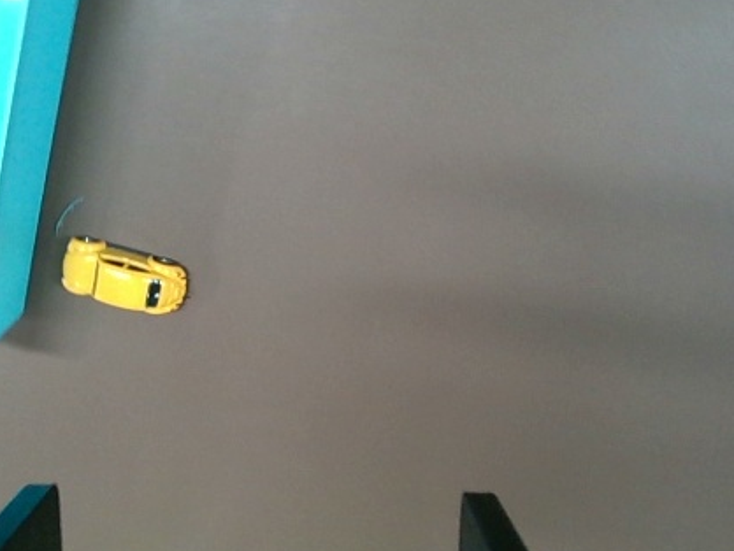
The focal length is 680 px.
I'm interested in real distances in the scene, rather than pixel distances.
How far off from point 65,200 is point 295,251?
0.663ft

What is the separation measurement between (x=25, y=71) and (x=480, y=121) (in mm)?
339

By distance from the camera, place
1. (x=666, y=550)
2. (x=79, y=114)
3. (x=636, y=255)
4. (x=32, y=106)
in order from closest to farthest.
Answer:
1. (x=32, y=106)
2. (x=79, y=114)
3. (x=636, y=255)
4. (x=666, y=550)

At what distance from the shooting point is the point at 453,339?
60.0 cm

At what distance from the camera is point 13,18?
520mm

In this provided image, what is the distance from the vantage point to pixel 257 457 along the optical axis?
0.633 metres

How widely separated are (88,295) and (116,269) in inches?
2.39

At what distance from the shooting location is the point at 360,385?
61.2 cm

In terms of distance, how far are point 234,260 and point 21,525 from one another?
459 millimetres

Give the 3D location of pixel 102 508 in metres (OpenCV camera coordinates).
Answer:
(-0.261, 0.230, 0.648)

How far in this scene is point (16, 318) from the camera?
22.32 inches

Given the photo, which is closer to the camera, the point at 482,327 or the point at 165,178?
the point at 165,178

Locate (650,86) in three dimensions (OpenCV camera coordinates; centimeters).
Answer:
(21.6, -14.5, 54.1)

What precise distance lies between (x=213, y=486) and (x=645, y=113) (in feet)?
1.636

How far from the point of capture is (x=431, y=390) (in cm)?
61.4

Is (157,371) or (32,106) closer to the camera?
(32,106)

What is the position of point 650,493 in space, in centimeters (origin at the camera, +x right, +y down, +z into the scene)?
(25.7, 20.0, 64.5)

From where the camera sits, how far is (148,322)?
59.4 cm

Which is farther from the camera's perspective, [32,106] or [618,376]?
[618,376]

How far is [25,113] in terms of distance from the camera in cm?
46.4

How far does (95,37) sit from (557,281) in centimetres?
42.7

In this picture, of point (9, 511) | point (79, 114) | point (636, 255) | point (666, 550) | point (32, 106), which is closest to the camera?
point (9, 511)

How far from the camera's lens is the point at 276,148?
55.1 centimetres
